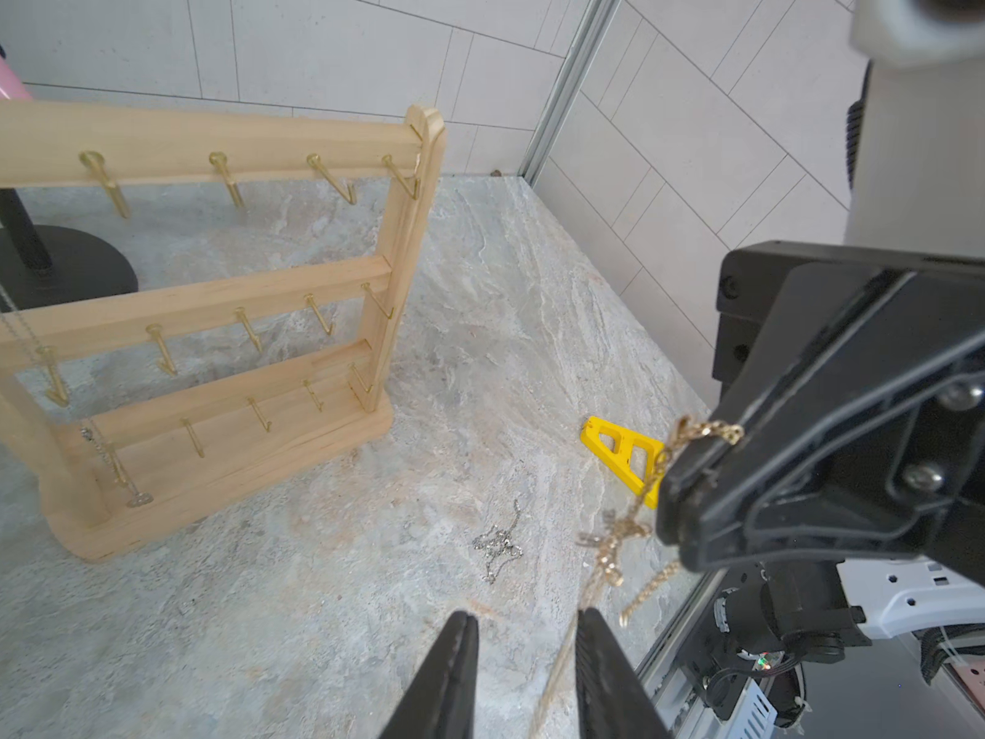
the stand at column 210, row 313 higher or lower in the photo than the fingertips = higher
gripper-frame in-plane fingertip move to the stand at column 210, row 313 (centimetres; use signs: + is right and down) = -17, -2
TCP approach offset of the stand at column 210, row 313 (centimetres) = 16
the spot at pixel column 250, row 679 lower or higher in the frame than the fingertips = lower
